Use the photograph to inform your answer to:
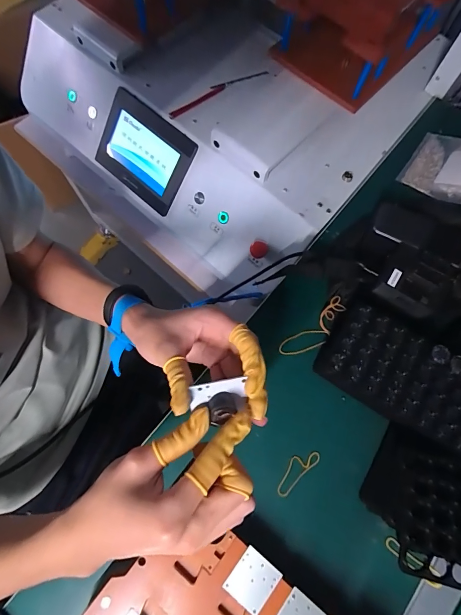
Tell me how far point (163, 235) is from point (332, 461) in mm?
508

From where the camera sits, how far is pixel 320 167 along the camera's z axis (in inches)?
22.17

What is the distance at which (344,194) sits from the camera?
0.541m

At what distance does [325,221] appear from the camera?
20.96 inches

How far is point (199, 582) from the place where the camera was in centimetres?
34.4

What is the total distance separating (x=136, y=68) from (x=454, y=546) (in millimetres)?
834

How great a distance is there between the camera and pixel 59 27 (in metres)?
0.629

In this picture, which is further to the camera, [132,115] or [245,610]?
[132,115]

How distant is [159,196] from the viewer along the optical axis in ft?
2.050

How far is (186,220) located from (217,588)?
54.2 centimetres

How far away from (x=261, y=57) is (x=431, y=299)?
519 millimetres

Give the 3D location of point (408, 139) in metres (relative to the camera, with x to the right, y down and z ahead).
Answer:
(0.303, -0.285, 0.559)

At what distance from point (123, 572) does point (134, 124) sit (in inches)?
26.48

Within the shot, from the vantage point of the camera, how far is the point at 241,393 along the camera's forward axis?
26.0 cm

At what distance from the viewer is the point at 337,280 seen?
45.5 cm

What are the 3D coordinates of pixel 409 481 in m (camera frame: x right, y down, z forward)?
(0.201, 0.195, 0.368)

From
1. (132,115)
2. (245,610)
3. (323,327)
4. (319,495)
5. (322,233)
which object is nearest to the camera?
(245,610)

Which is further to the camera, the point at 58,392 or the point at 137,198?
the point at 137,198

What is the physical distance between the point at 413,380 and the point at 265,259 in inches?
11.59

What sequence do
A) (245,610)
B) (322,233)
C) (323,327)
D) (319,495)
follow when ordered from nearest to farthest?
(245,610), (319,495), (323,327), (322,233)

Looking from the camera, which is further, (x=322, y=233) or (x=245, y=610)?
(x=322, y=233)

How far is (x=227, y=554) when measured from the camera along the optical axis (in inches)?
13.95

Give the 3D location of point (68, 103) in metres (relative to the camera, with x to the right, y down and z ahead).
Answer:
(-0.327, -0.413, 0.664)
